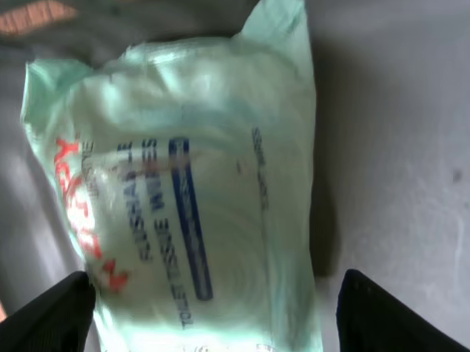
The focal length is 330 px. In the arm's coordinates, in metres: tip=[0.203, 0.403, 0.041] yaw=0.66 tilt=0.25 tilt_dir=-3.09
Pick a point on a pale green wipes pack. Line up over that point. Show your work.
Pale green wipes pack: at (170, 134)
Spot straight below the gripper: (195, 289)
Gap right in the picture ≈ -0.004 m
Gap up in the picture ≈ 0.047 m
Picture right, in the arm's axes = (cos(yaw), sin(yaw)) = (cos(0.66), sin(0.66)) = (0.790, 0.613)
Picture up, in the arm's axes = (-sin(yaw), cos(yaw)) = (-0.613, 0.790)
Move = gap right * picture right + gap up * picture up = -0.004 * (0.790, 0.613) + 0.047 * (-0.613, 0.790) = (-0.032, 0.035) m
Goal = tip + move = (0.203, 0.403) + (-0.032, 0.035) = (0.171, 0.438) m
Length of the move = sqrt((-0.032)^2 + 0.035^2) = 0.047 m
Already lined up (within 0.02 m)? 0.047 >= 0.02, so no
